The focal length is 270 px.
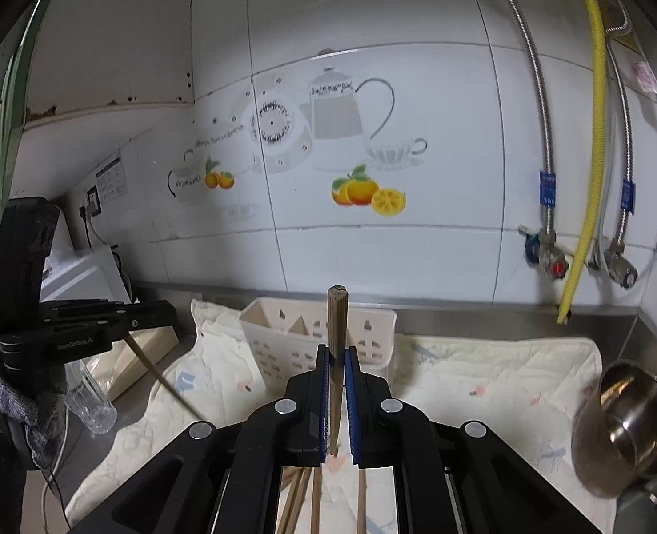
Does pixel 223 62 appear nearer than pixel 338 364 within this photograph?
No

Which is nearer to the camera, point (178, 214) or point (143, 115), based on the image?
point (143, 115)

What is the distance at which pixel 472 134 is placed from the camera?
0.273 meters

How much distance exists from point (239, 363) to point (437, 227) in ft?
1.286

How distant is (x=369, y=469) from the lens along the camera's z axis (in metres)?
0.253

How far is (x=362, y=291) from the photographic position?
16.32 inches

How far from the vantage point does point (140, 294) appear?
0.603 metres

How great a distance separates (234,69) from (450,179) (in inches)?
14.06

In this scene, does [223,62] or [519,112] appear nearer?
[519,112]

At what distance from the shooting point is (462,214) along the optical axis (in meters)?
0.319

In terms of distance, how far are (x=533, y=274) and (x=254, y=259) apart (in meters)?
0.444

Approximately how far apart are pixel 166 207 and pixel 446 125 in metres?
0.519

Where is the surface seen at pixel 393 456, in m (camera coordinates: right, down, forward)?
(0.018, 0.052, 0.060)

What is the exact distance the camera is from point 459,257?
34.2 cm

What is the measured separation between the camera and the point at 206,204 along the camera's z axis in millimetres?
445

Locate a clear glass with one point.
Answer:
[92,401]

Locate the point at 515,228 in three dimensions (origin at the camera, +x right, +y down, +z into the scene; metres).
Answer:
(0.245, -0.055, 0.297)

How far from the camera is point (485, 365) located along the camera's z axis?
1.110 ft

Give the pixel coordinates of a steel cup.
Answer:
(627,423)
